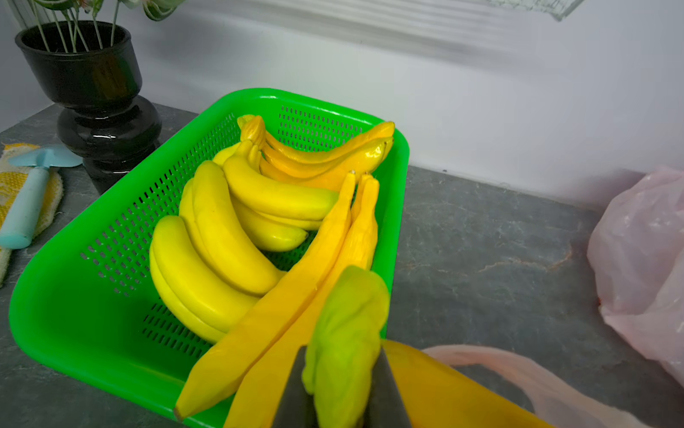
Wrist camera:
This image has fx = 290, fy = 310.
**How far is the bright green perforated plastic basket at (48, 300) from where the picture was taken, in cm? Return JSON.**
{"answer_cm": 19.7}

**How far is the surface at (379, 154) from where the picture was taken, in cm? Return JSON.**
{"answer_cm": 32.6}

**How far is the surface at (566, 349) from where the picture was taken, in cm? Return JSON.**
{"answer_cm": 34.8}

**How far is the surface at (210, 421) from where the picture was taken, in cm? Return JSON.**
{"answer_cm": 16.2}

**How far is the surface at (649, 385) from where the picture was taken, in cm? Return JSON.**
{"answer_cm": 33.8}

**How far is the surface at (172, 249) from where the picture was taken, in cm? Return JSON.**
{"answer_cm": 23.9}

